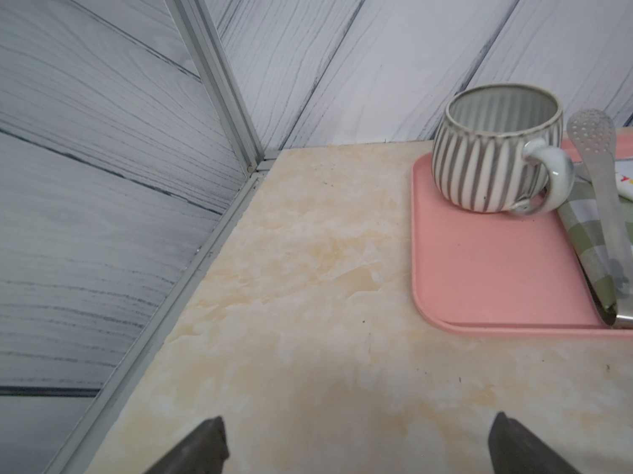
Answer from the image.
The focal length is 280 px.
how much further forward from fingertips to the pink tray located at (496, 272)
0.129 metres.
To grab the pink tray, do I steer left or right?
Right.
